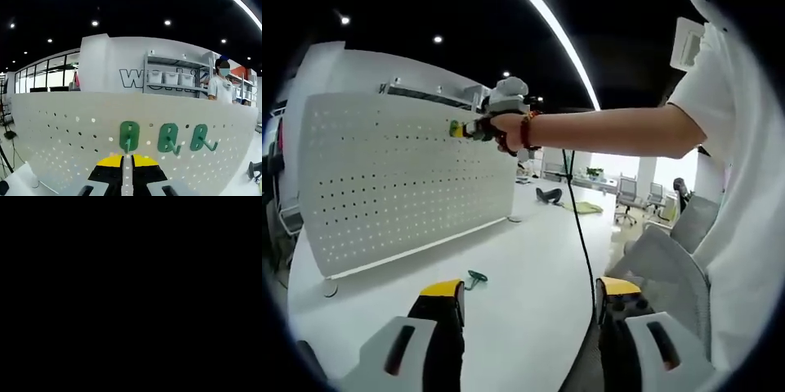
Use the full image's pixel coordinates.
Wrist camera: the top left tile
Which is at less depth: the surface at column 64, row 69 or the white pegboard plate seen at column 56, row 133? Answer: The white pegboard plate seen at column 56, row 133, I think.
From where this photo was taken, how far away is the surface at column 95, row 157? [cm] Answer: Its depth is about 14.1 cm.
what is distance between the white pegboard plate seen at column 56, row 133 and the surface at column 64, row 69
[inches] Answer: Estimated: 153.0 in.
